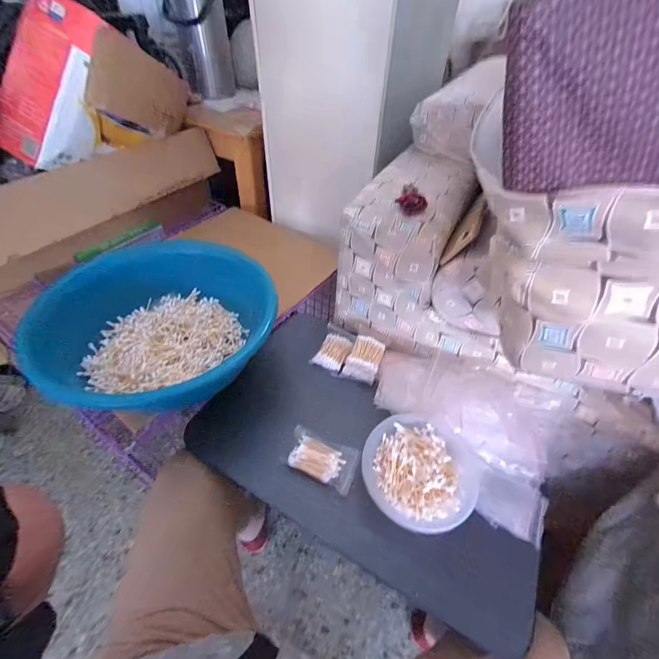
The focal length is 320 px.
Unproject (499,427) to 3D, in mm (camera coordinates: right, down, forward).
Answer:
(288, 166, 552)

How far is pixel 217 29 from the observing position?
1036mm

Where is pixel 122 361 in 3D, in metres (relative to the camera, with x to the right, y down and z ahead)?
(-0.364, 0.055, 0.570)

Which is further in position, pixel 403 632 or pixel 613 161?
pixel 403 632

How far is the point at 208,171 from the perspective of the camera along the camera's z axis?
3.672 feet

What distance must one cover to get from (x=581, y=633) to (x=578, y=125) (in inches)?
29.87

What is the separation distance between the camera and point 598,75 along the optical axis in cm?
24.0

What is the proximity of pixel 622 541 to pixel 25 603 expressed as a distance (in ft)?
2.49

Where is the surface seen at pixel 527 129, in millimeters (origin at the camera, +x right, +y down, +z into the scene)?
(170, -171, 278)

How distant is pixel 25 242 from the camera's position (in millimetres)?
880

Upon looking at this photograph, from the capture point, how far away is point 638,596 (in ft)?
1.58

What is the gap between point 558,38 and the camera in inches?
9.35

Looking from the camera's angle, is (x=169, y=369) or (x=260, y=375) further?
(x=260, y=375)

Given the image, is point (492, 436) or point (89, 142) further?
point (89, 142)

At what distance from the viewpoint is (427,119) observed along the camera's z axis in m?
0.70

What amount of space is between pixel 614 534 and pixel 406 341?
471 mm

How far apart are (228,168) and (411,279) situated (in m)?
0.92

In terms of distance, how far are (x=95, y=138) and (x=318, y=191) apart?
55.3 cm

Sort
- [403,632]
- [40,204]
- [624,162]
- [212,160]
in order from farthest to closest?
[212,160]
[40,204]
[403,632]
[624,162]

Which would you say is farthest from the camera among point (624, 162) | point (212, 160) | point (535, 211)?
point (212, 160)

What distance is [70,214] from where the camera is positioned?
95.6cm

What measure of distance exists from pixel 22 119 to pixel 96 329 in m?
0.52

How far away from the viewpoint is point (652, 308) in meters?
0.30
